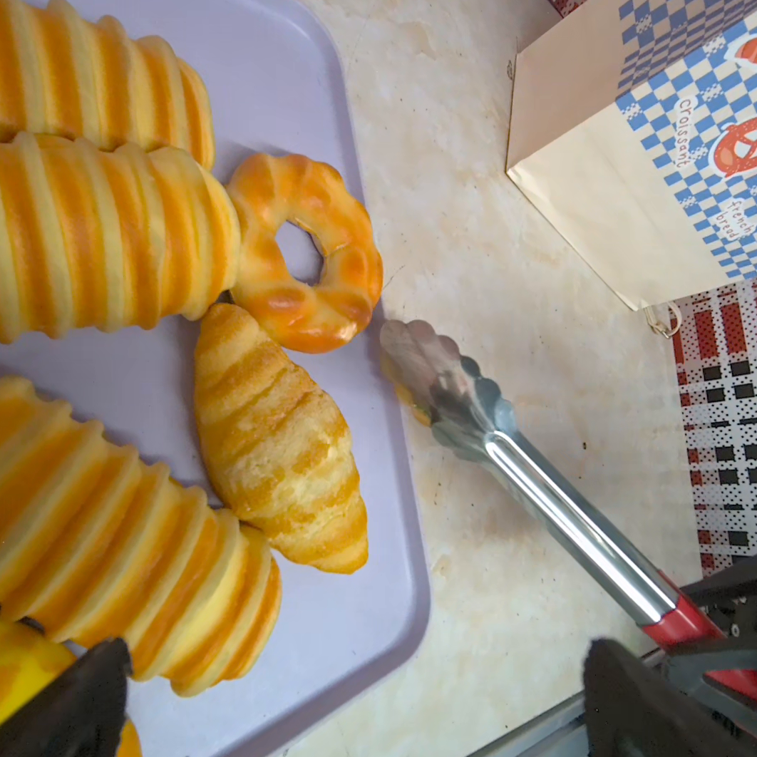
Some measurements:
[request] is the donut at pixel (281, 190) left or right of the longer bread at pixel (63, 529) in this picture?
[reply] right
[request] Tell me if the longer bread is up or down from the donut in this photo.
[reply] down
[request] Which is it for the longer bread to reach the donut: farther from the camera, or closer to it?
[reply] farther
